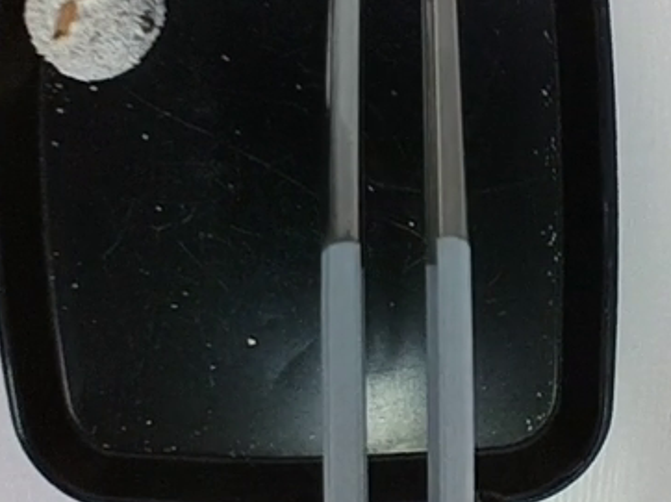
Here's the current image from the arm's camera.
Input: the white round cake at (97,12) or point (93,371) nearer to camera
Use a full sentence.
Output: Measured from the camera, the closer of the white round cake at (97,12) and point (93,371) is the white round cake at (97,12).
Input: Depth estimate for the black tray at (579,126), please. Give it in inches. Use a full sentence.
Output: The range from the camera to the black tray at (579,126) is 8.9 inches.
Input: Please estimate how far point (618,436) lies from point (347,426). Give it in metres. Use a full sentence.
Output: The segment joining point (618,436) and point (347,426) has a length of 0.221 metres.
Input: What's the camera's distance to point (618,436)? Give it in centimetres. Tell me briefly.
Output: Looking through the camera, point (618,436) is about 24.9 centimetres away.
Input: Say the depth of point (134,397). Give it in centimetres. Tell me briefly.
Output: The distance from the camera to point (134,397) is 25.8 centimetres.
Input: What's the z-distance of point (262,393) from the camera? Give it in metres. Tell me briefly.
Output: Point (262,393) appears at a camera distance of 0.254 metres.
